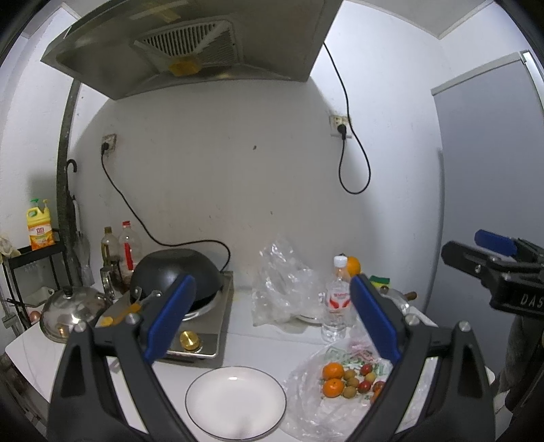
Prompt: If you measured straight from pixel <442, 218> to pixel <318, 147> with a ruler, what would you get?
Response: approximately 74.8 cm

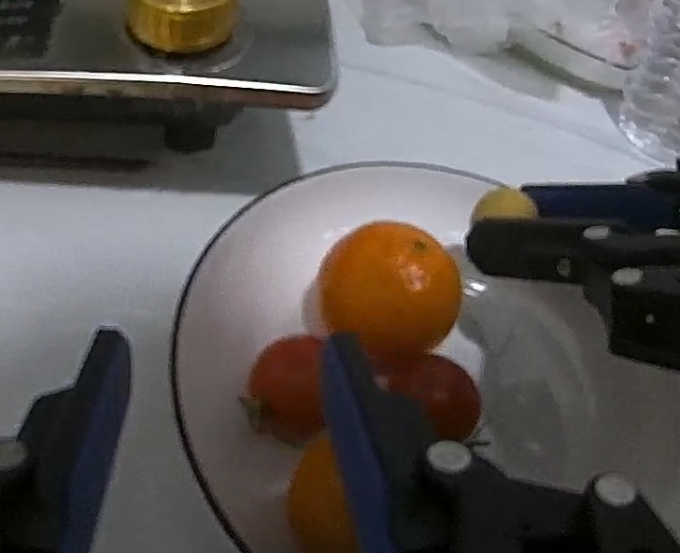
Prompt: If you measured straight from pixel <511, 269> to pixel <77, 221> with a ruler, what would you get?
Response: approximately 15.8 cm

